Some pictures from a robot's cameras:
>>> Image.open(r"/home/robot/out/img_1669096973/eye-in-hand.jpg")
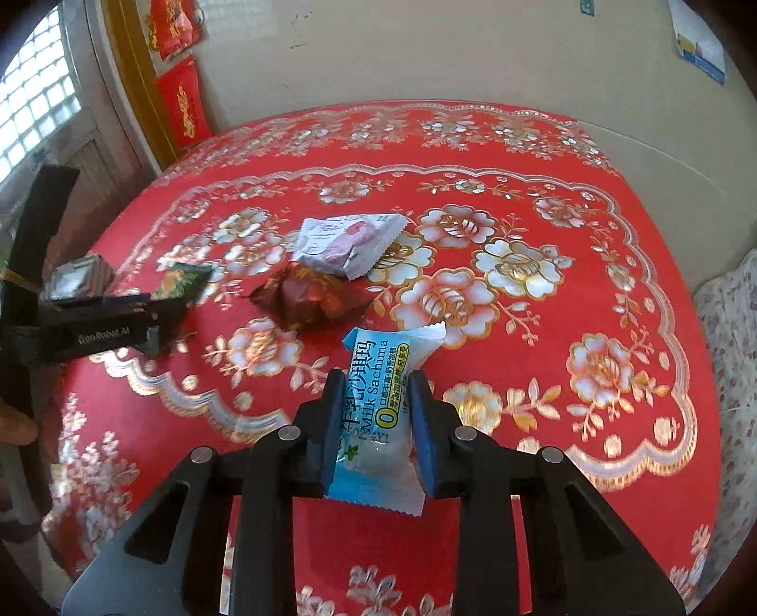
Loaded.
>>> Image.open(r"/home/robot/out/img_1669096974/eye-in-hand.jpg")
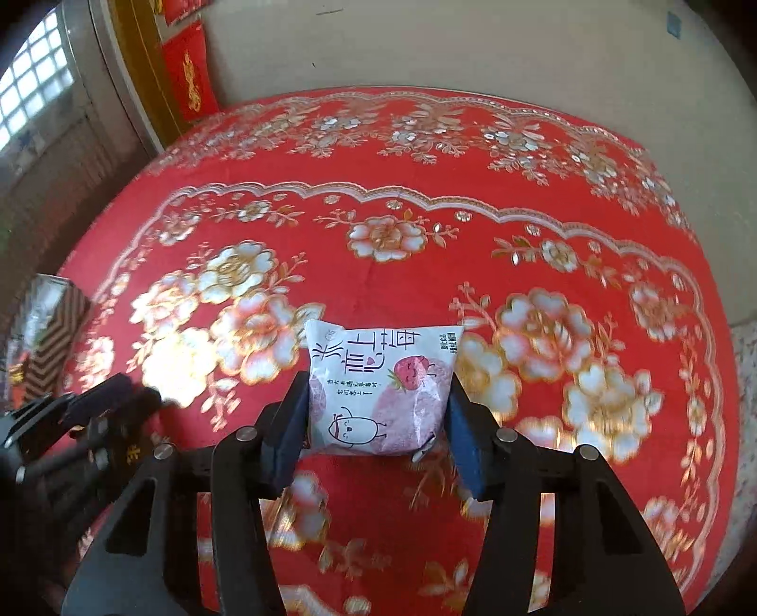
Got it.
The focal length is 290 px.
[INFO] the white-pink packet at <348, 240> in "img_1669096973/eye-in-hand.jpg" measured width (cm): 6.5
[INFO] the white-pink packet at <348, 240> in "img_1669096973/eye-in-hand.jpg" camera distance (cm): 18.2
